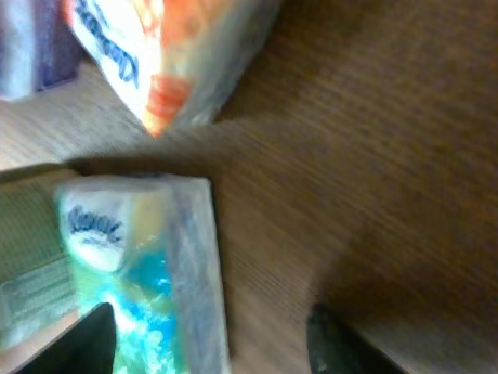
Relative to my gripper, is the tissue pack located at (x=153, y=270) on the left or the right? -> Looks like left.
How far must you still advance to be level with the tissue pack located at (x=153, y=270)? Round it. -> Roughly 0.01 meters ahead of the tips.
